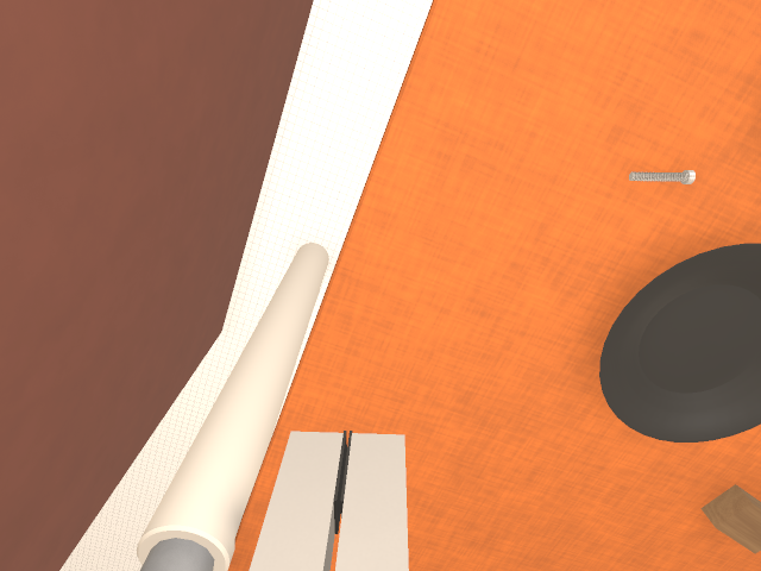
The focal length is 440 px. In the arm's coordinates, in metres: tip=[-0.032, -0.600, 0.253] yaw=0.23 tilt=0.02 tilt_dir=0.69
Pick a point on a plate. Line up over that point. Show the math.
Plate: pixel (690, 350)
Where the gripper would land: (371, 224)
Offset right in the picture ~ 0.254 m
Offset up in the picture ~ -0.096 m
Picture right, in the arm's axes = (cos(yaw), sin(yaw)) = (cos(0.23), sin(0.23)) = (0.974, 0.228)
Picture up, in the arm's axes = (-sin(yaw), cos(yaw)) = (-0.228, 0.974)
Move = offset right * picture right + offset up * picture up = 0.254 * (0.974, 0.228) + (-0.096) * (-0.228, 0.974) = (0.269, -0.036) m
Goal = tip + move = (-0.032, -0.600) + (0.269, -0.036) = (0.237, -0.636) m
Length of the move = sqrt(0.269**2 + (-0.036)**2) = 0.271 m
Lined up before moving (within 0.02 m)? 0.271 >= 0.02, so no
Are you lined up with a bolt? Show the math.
Bolt: pixel (665, 176)
Where the gripper would land: (371, 224)
Offset right in the picture ~ 0.196 m
Offset up in the picture ~ 0.038 m
Picture right, in the arm's axes = (cos(yaw), sin(yaw)) = (cos(0.23), sin(0.23)) = (0.974, 0.228)
Picture up, in the arm's axes = (-sin(yaw), cos(yaw)) = (-0.228, 0.974)
Move = offset right * picture right + offset up * picture up = 0.196 * (0.974, 0.228) + 0.038 * (-0.228, 0.974) = (0.182, 0.082) m
Goal = tip + move = (-0.032, -0.600) + (0.182, 0.082) = (0.150, -0.518) m
Length of the move = sqrt(0.182**2 + 0.082**2) = 0.200 m
Lined up (within 0.02 m)? 0.200 >= 0.02, so no
